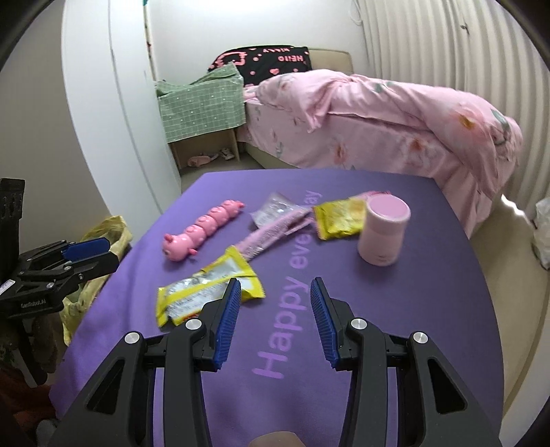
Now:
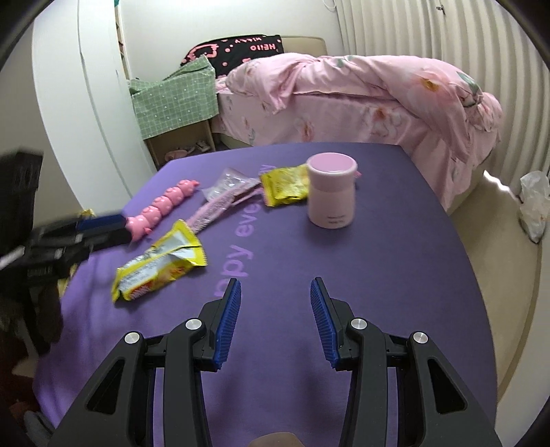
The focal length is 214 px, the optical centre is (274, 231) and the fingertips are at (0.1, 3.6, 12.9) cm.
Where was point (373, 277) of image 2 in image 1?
[415, 313]
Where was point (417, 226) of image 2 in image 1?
[450, 263]
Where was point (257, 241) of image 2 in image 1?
[313, 275]
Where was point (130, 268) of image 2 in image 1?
[179, 293]
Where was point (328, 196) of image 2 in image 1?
[382, 238]
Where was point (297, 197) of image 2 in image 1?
[348, 232]
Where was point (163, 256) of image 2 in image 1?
[219, 285]
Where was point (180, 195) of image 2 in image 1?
[225, 216]
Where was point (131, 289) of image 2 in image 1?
[183, 316]
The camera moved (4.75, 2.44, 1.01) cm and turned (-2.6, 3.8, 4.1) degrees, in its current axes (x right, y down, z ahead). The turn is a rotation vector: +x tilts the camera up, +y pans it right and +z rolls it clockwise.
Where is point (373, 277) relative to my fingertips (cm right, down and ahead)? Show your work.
Same point in image 1: (415, 313)
Lens distortion: too large to triangulate
Depth ≈ 17.0 cm
Right of the camera ≈ 8.7 cm
Down from the camera ≈ 4.1 cm
From the fingertips = (right, down, depth) − fingertips = (8.7, 4.1, 17.0) − (0.1, 3.6, 12.9) = (8.6, 0.5, 4.1) cm
Between the fingers? no
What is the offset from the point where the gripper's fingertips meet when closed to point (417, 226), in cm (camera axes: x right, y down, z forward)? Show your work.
Same point in image 1: (450, 263)
Lens distortion: too large to triangulate
Depth ≈ 20.3 cm
Right of the camera ≈ 16.4 cm
Down from the camera ≈ -0.6 cm
From the fingertips = (right, down, depth) − fingertips = (16.4, -0.6, 20.3) − (0.1, 3.6, 12.9) = (16.3, -4.2, 7.4) cm
Between the fingers? no
